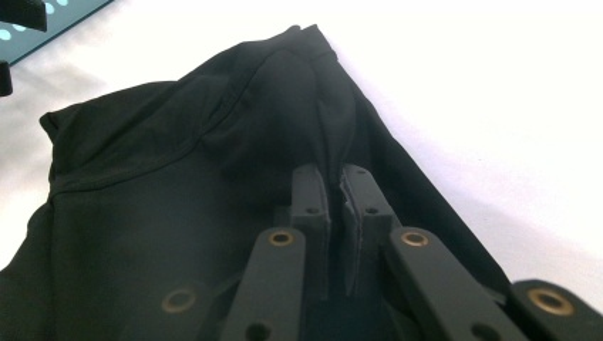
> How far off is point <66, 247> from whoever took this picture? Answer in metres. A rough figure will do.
0.15 m.
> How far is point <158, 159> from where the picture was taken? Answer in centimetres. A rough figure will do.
17 cm.
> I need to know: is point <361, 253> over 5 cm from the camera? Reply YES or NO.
YES.
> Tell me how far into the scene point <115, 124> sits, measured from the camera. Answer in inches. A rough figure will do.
7 in.
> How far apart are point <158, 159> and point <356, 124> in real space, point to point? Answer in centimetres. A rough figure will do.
11 cm.
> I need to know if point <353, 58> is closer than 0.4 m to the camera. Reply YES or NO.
YES.
